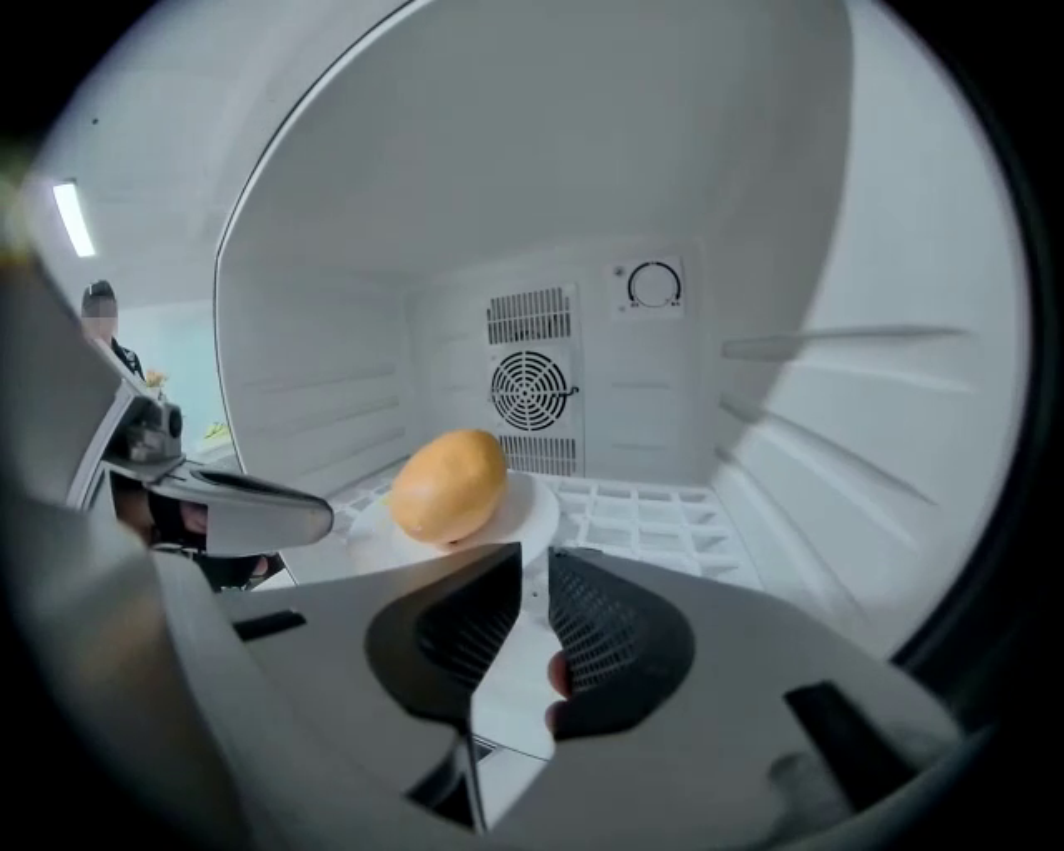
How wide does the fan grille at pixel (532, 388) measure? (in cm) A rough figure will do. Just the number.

8

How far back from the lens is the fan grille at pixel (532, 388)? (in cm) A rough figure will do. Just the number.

24

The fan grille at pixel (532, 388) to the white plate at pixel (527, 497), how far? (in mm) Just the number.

103

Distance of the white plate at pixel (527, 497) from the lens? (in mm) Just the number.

194

